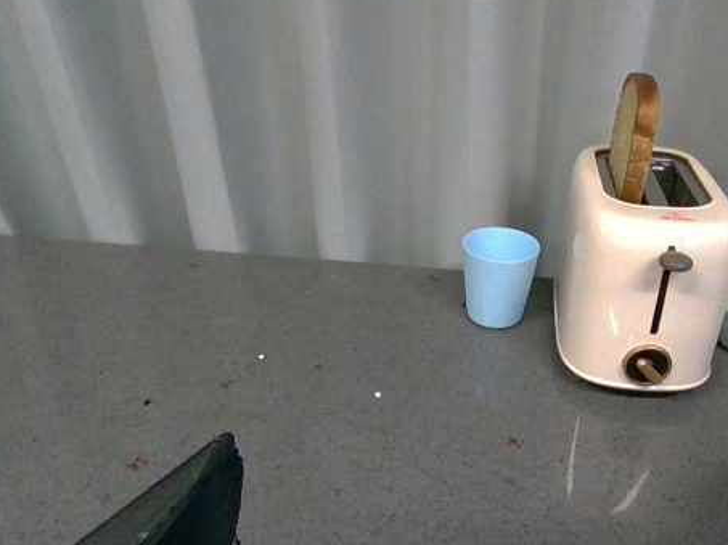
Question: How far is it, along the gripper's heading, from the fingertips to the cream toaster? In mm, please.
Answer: 368

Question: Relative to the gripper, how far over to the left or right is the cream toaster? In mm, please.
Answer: right 144

